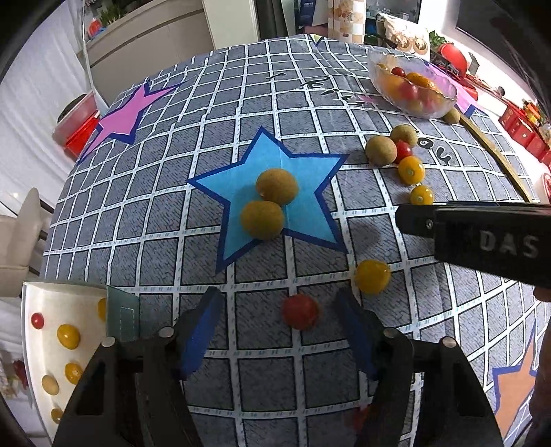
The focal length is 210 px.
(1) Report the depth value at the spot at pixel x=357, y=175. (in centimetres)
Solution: 15.6 cm.
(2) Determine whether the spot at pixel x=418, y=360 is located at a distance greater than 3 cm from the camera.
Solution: Yes.
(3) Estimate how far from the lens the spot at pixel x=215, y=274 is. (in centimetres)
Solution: 13.3 cm.
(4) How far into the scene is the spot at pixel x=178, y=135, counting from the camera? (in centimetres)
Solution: 19.5 cm.
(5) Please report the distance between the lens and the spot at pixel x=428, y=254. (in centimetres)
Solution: 12.5 cm.
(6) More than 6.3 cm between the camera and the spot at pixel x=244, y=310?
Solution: Yes.
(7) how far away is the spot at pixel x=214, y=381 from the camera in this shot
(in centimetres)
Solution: 10.5 cm.
